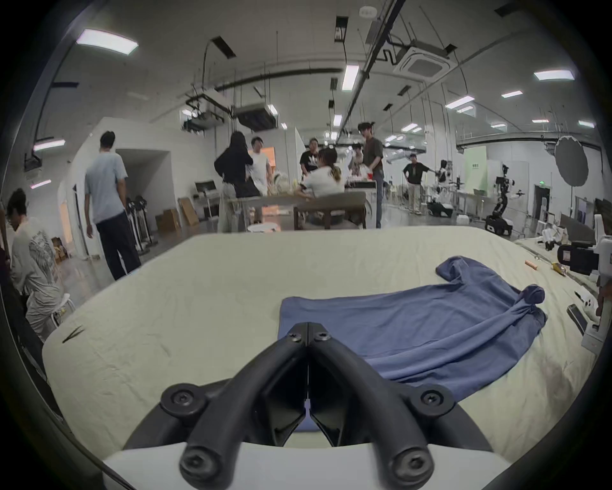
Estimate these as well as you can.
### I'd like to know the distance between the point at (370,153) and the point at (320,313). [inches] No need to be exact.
About 114 inches.

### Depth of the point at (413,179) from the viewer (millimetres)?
About 4241 millimetres.

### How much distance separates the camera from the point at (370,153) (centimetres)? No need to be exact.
It's 255 centimetres away.

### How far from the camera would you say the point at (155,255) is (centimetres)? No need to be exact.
247 centimetres or so.

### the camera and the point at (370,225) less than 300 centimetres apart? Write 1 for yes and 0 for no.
1

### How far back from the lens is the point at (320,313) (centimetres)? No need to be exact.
Roughly 36 centimetres.

